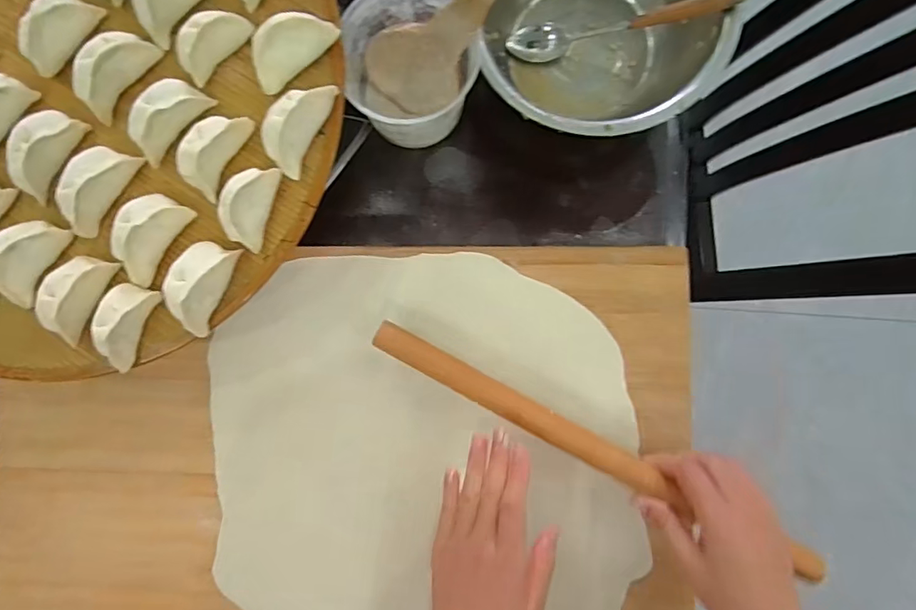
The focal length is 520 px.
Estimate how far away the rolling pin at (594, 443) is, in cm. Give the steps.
Edge pixels: (375, 333), (823, 576)
Physical size ≈ 40.6 cm
Size in pixels = √((823 − 375)² + (576 − 333)²) = 510 px
Distance from the camera = focal length × physical size ÷ size in pixels = 520 × 40.6 ÷ 510 = 41.4 cm
